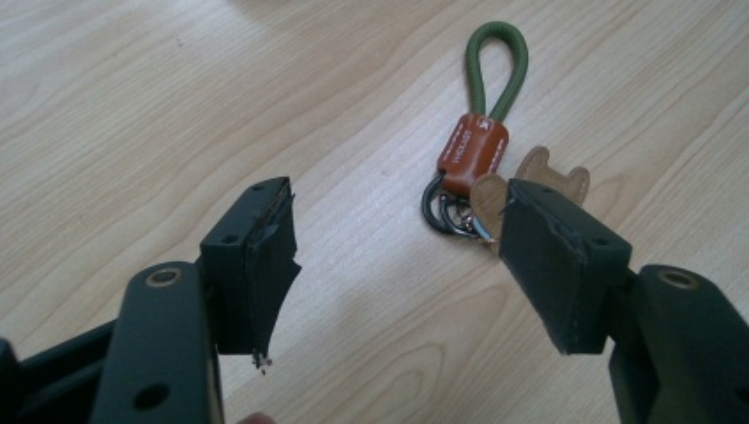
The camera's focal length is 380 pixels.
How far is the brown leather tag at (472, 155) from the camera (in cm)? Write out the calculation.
Real size: about 2.5 cm
Endpoints: (447, 143), (496, 168)
Size in the image = sqrt((496 - 447)^2 + (168 - 143)^2) = 55 px
Distance = focal length * real size / size in the image = 380 * 2.5 / 55 = 17.3 cm
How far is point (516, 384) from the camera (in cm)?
15.4
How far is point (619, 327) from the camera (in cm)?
7.5
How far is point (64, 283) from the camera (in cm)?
17.2
